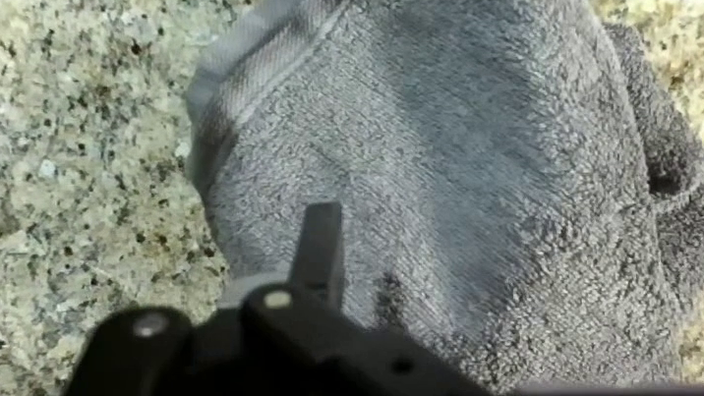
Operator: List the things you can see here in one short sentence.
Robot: There is a towel, a speckled stone surface and part of a gripper.
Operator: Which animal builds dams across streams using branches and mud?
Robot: The beaver
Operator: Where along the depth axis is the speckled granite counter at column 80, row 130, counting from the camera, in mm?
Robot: The speckled granite counter at column 80, row 130 sits about 376 mm away.
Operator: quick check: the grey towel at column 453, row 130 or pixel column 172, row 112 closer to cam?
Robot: The grey towel at column 453, row 130, by the look of it.
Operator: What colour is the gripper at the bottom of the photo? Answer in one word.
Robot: Black
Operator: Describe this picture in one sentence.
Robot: A dark robot gripper reaches over a crumpled grey towel lying on a speckled stone surface.
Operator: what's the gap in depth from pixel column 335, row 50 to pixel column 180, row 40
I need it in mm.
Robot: 62 mm farther.
